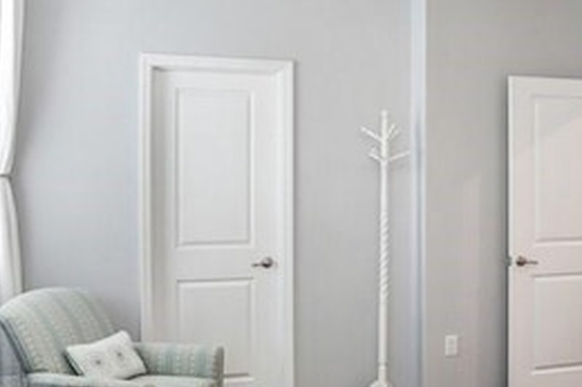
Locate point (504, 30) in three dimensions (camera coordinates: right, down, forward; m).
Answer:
(1.32, -1.00, 4.64)

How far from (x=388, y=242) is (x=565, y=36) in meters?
1.72

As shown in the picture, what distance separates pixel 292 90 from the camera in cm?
455

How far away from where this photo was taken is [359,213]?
4.67 m

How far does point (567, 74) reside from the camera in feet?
15.5

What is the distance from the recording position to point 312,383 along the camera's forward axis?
462 centimetres

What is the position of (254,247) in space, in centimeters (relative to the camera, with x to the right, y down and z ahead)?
(-20, 31, 460)

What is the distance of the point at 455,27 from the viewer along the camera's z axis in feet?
14.9

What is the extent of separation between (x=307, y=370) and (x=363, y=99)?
5.35 feet

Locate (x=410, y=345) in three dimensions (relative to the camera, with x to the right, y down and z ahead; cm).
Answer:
(74, 93, 473)

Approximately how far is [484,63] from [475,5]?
0.35 m

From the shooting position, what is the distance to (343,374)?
4659 millimetres

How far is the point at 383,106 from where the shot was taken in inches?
185

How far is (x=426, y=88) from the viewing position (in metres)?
4.52

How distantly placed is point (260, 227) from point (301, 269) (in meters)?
0.34

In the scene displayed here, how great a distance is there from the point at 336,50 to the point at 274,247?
4.00 feet

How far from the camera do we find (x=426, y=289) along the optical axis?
179 inches

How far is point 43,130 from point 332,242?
169cm
